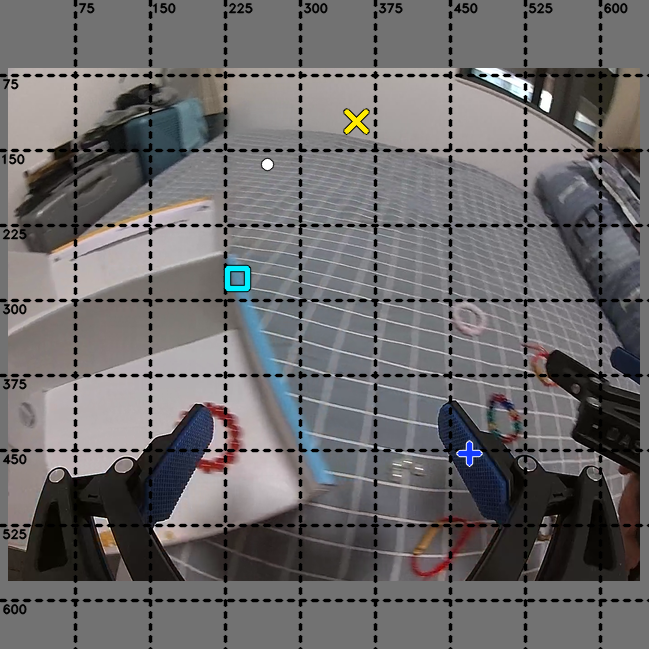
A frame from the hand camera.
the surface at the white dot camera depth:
80.2 cm
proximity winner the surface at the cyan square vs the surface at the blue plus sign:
The surface at the blue plus sign
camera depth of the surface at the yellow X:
91.4 cm
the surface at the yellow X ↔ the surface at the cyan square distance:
105.5 cm
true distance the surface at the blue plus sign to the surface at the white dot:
95.0 cm
